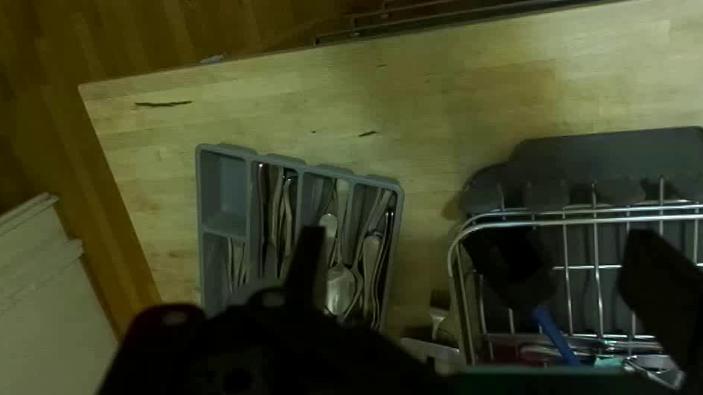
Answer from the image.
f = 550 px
Q: Identify the one closer to the camera: point (404, 269) or point (578, 145).
A: Point (578, 145)
Q: Tell me how far into the scene point (307, 63) sits, measured from the camera.
A: 62.0 cm
Q: What margin of depth does point (236, 147) have over point (690, 191)?
A: 14.4 cm
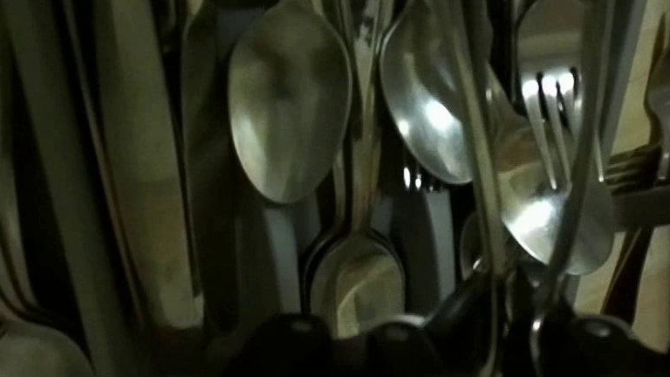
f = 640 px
Q: Identify the one closer to the camera: point (271, 96) or point (475, 120).
A: Point (475, 120)
Q: Tell me how far into the scene point (96, 23) sits, measured from the camera.
A: 19.2 cm
Q: What margin of depth does point (199, 273) have over point (257, 70)?
A: 3.3 cm
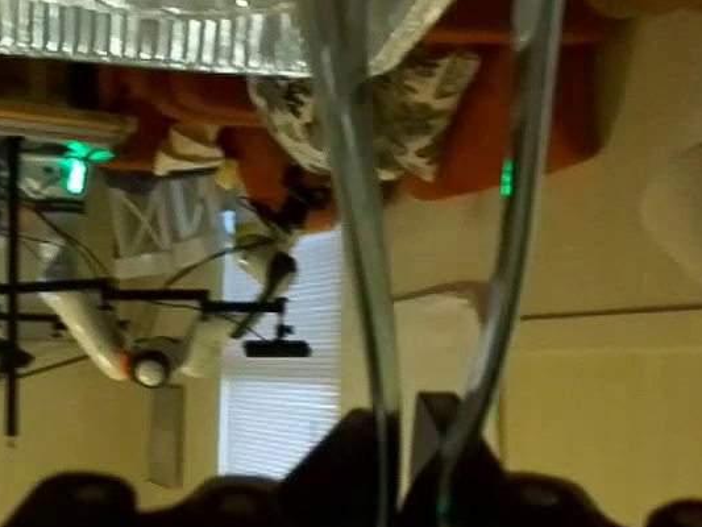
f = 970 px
Q: Tell me how far into the scene point (669, 377) sits, measured from the camera.
A: 193.4 cm
